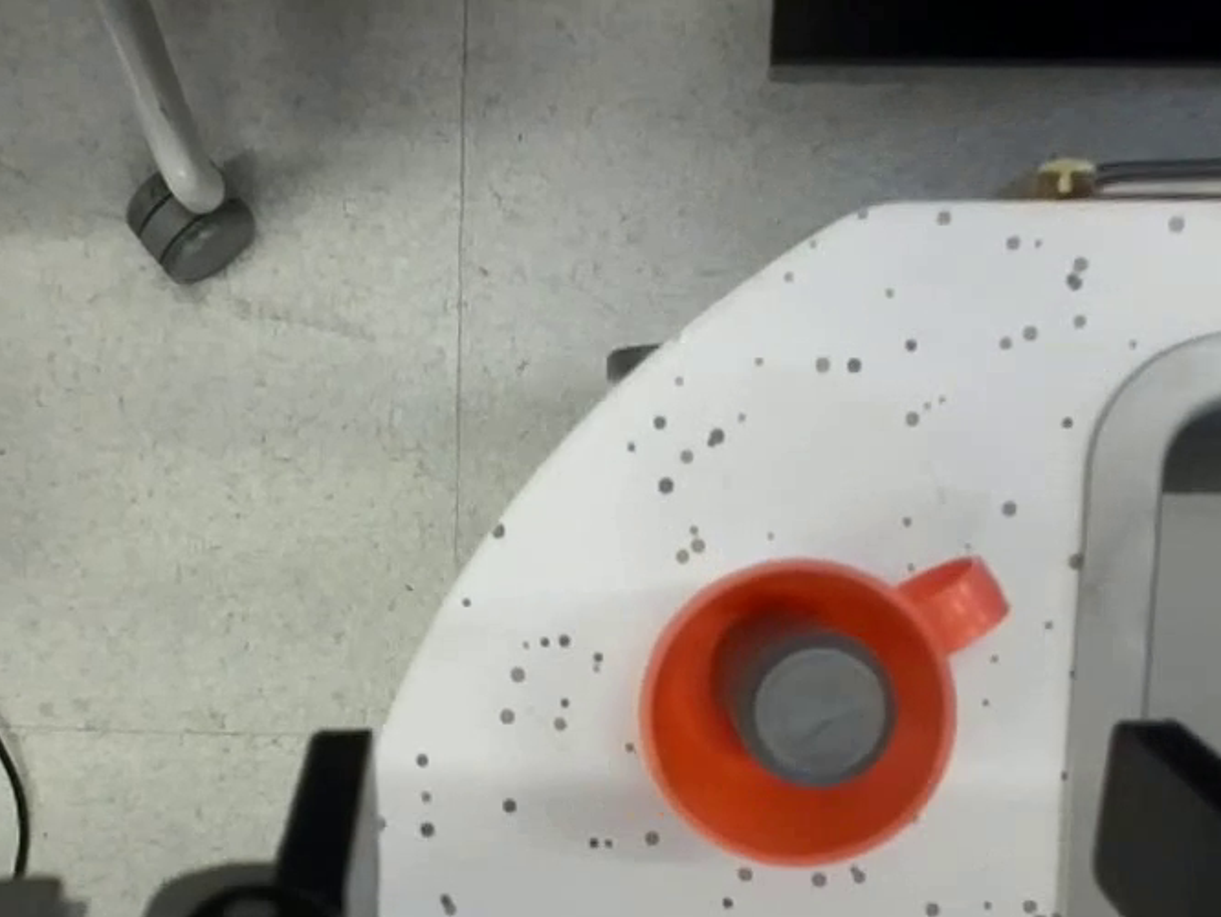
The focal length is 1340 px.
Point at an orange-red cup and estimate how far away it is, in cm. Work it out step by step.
Pixel: (809, 824)
Edge pixels: (640, 716), (953, 710)
Apparent size = √((953 − 640)² + (716 − 710)²) = 313 px
Actual size ≈ 5.8 cm
Depth = focal length × actual size ÷ apparent size = 1340 × 5.8 ÷ 313 = 24.8 cm
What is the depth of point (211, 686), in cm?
89.0
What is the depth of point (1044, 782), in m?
0.290
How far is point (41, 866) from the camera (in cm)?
91.3
